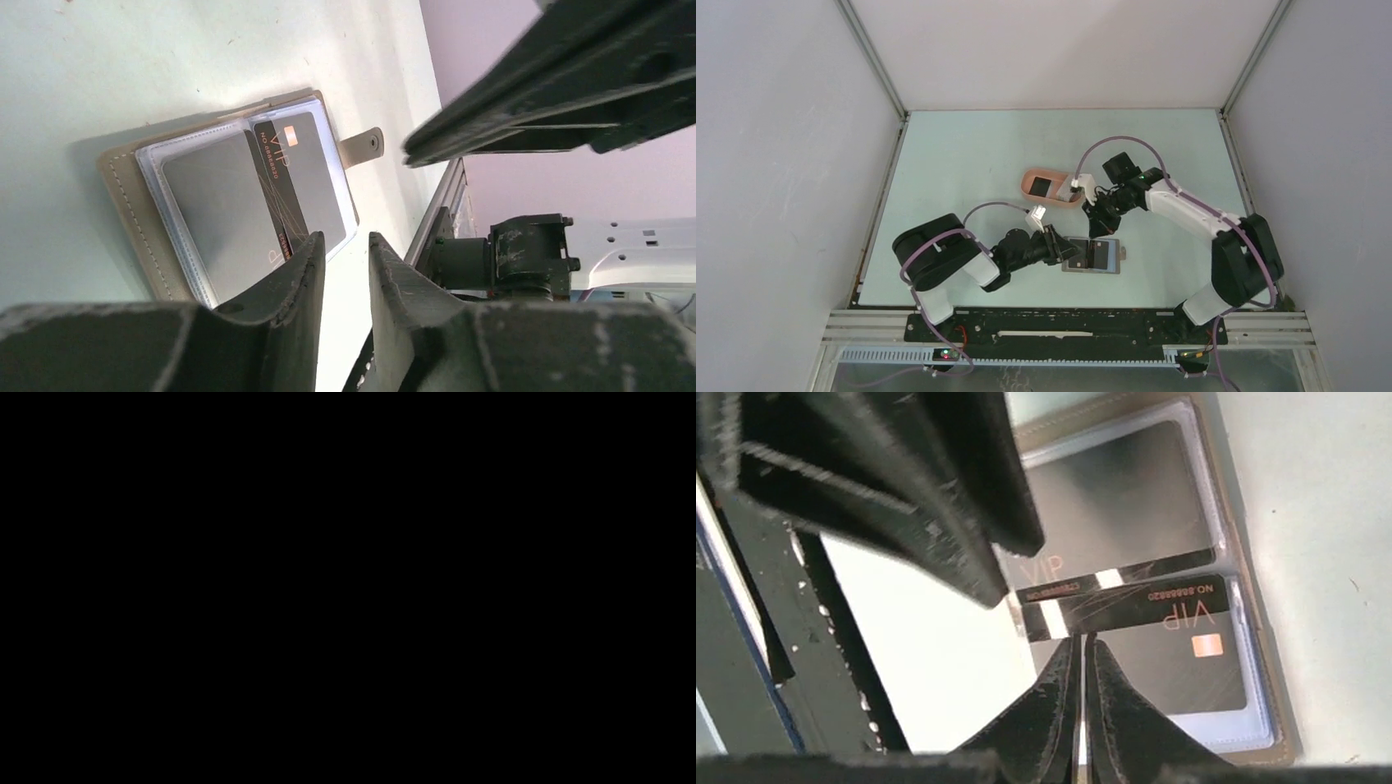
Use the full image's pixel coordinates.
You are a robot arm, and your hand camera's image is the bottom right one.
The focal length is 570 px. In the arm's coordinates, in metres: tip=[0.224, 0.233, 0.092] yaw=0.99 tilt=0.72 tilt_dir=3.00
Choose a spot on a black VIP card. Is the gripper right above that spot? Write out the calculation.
Black VIP card: pixel (1145, 608)
Going straight down, the gripper lands at: (1150, 581)
Error right in the picture ≈ -0.002 m
Error up in the picture ≈ -0.011 m
Picture right, in the arm's axes = (cos(yaw), sin(yaw)) = (cos(0.99), sin(0.99)) = (0.549, 0.836)
Picture up, in the arm's axes = (-sin(yaw), cos(yaw)) = (-0.836, 0.549)
Move = error right × picture right + error up × picture up = -0.002 × (0.549, 0.836) + (-0.011) × (-0.836, 0.549) = (0.008, -0.008) m
Goal = tip + move = (0.224, 0.233) + (0.008, -0.008) = (0.232, 0.225) m
Length of the move = √(0.008² + (-0.008)²) = 0.011 m
Lined up (within 0.02 m)? 0.011 < 0.02, so yes
